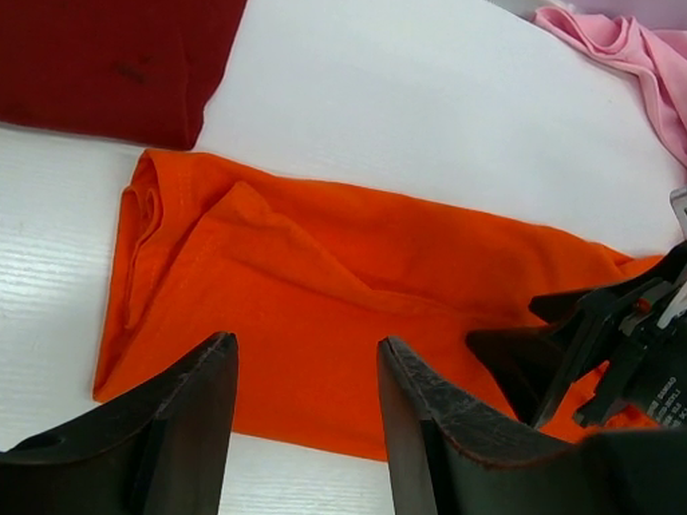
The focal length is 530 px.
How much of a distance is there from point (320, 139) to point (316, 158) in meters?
0.013

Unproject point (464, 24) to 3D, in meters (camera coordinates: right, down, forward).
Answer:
(0.093, -0.181, 0.417)

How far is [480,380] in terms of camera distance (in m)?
0.381

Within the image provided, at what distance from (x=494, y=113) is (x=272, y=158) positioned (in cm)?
19.3

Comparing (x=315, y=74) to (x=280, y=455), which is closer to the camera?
(x=280, y=455)

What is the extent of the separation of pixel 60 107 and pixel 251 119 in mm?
109

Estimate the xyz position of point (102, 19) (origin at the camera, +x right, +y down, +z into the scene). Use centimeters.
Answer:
(-12.9, -12.7, 28.0)

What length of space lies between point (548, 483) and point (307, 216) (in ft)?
0.996

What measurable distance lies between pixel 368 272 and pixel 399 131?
10.7cm

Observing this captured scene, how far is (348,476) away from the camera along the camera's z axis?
34.8cm

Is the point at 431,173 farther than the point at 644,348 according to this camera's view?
Yes

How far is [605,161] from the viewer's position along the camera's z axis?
18.85 inches

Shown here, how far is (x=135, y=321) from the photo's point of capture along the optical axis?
0.288m

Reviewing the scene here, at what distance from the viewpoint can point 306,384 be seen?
334 millimetres

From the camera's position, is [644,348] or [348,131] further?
[348,131]

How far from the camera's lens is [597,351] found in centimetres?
27.8

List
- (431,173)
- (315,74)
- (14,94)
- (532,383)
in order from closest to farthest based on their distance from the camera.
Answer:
1. (14,94)
2. (532,383)
3. (315,74)
4. (431,173)

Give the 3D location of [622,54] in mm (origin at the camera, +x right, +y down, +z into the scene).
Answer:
(243, -177, 469)

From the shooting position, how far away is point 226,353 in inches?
5.13

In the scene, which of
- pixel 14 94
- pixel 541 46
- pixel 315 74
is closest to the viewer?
pixel 14 94

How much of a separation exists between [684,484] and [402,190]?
35.5 centimetres

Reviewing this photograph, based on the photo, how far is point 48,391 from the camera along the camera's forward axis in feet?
0.897

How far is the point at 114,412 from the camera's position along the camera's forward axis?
0.087 m
